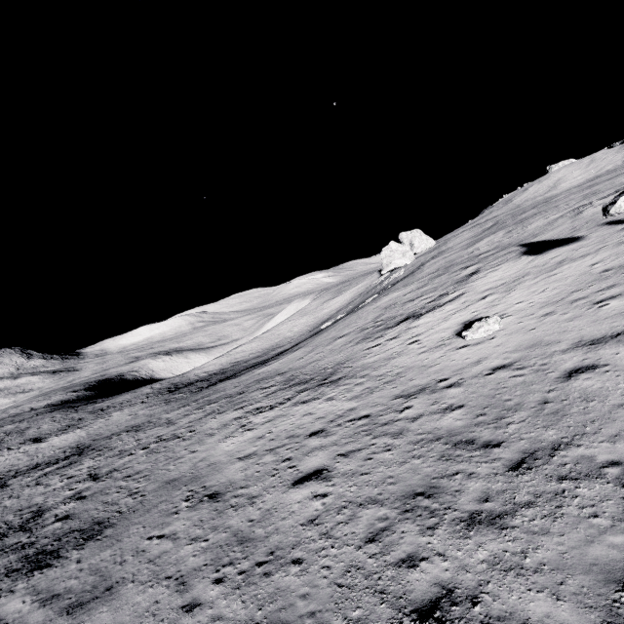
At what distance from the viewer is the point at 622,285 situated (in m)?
13.8

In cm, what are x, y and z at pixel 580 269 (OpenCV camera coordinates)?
(1481, -234, 1720)

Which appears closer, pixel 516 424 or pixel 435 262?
pixel 516 424

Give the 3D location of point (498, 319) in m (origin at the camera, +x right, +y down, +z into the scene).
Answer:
(9.31, 0.36, 15.56)

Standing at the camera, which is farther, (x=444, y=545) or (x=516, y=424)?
(x=516, y=424)

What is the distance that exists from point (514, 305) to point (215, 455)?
18318 millimetres

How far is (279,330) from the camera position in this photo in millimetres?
77312

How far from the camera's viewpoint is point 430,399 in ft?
42.0

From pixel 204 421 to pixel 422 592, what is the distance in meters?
21.2

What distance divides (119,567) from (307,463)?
724cm

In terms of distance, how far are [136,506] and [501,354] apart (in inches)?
713

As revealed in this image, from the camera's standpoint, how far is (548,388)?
10172mm

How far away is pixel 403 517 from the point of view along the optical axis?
315 inches

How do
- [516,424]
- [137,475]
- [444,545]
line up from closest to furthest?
[444,545] → [516,424] → [137,475]

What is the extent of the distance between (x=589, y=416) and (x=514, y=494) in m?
3.32

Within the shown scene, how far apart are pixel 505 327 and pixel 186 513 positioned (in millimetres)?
16638

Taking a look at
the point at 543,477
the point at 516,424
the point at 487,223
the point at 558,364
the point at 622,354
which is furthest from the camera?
the point at 487,223

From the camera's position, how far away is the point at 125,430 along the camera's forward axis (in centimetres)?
3353

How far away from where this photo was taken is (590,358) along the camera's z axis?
1059 centimetres

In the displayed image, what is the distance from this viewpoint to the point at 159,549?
10.9 meters

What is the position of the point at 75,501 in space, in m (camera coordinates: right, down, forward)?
(-13.79, 11.06, 18.20)

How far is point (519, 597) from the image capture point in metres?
5.41

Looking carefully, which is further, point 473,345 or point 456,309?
point 456,309
